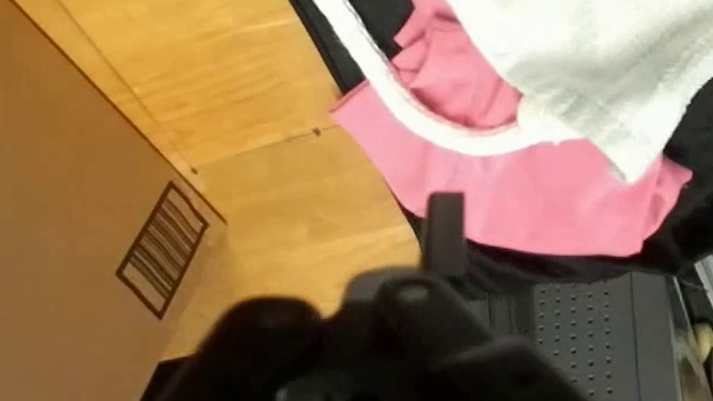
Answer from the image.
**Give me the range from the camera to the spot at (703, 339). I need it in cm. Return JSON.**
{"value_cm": 168.9}

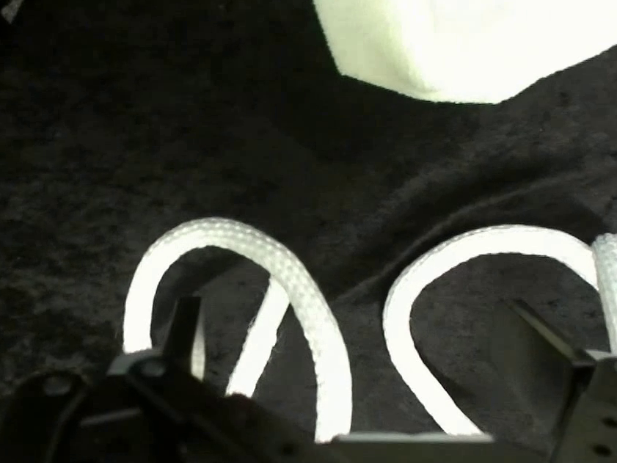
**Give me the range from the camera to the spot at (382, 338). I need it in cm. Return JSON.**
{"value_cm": 30.6}

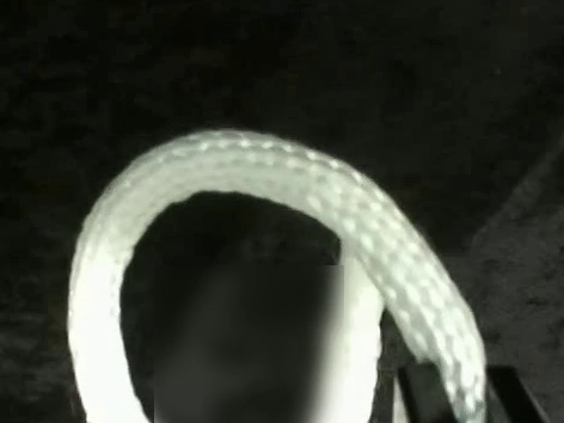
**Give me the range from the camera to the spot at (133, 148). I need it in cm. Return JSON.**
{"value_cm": 22.5}

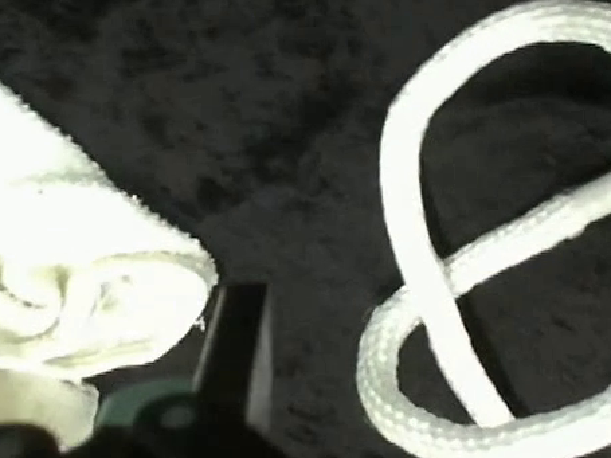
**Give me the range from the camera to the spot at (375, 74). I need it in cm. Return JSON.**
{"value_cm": 34.1}

